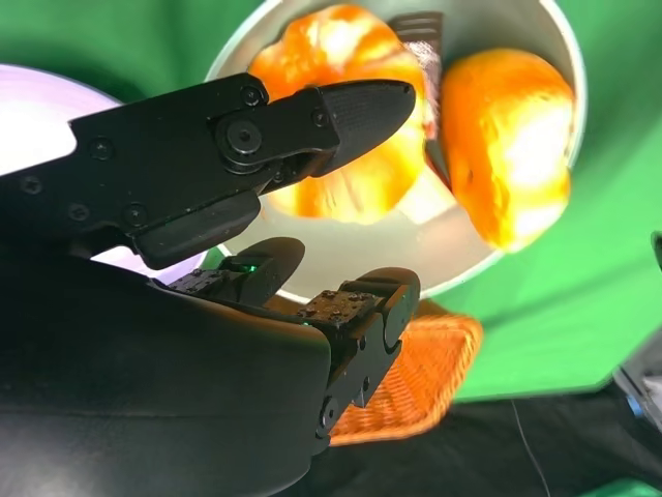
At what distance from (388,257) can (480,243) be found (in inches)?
2.56

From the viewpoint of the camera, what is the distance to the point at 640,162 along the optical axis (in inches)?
13.18

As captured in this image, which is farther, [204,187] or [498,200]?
[498,200]

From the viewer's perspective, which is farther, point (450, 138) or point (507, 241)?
point (450, 138)

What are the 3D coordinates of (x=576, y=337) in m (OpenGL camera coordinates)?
(0.300, -0.111, -0.497)

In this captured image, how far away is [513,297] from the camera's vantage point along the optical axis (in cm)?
42.9

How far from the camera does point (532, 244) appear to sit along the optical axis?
380 mm

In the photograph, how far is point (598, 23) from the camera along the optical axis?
0.253 meters

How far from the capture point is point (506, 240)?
0.671 ft

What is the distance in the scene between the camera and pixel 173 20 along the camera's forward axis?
0.716 feet

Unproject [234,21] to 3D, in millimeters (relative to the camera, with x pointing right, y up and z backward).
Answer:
(-57, 127, -224)

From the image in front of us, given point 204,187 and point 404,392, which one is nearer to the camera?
point 204,187

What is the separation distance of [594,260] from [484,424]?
1.790ft

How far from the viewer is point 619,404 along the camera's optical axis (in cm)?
85.2

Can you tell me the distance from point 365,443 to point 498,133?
75.8cm

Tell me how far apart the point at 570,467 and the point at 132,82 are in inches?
37.00

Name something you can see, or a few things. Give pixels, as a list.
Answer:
- round bread (352, 191)

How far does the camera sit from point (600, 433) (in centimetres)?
81.0
